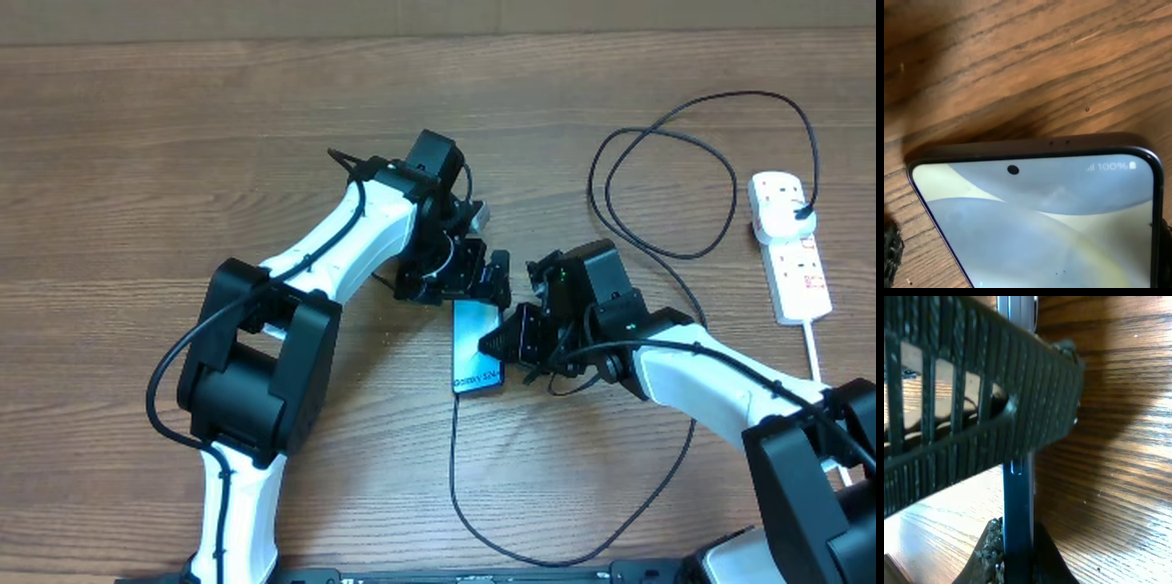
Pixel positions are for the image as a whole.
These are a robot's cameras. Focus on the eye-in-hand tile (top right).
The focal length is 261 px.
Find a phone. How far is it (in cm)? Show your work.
Location: (1043, 216)
Opposite edges: (933, 222), (1162, 208)
Apparent size = sqrt((1162 - 933)^2 + (222 - 208)^2) = 229 px
Real size ≈ 7.2 cm
Distance = focal length * real size / apparent size = 261 * 7.2 / 229 = 8.2 cm
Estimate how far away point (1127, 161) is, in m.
0.065
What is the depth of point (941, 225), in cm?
8.9
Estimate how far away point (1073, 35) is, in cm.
9.7
